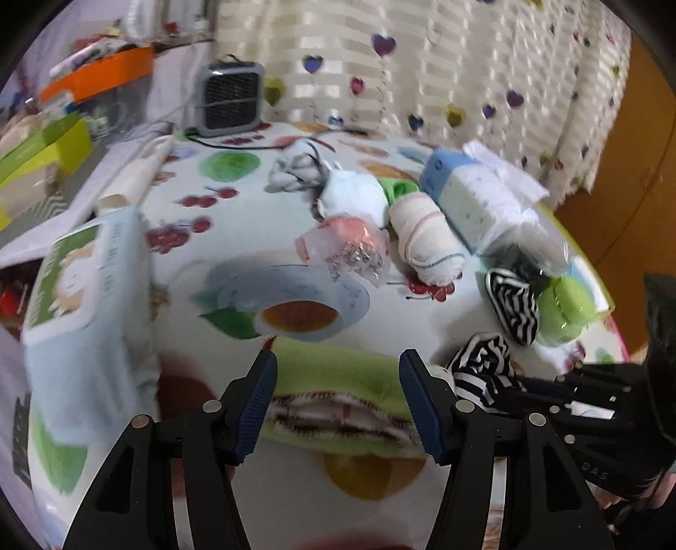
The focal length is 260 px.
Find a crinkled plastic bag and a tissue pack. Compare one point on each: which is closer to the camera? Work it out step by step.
Crinkled plastic bag: pixel (346, 243), depth ~ 19.2 cm
Tissue pack: pixel (477, 205), depth ~ 23.2 cm
Depths: 19.2 < 23.2
Closer to the camera: crinkled plastic bag
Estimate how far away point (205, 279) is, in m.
0.18
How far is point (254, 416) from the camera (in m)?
0.08
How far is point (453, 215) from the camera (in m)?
0.27
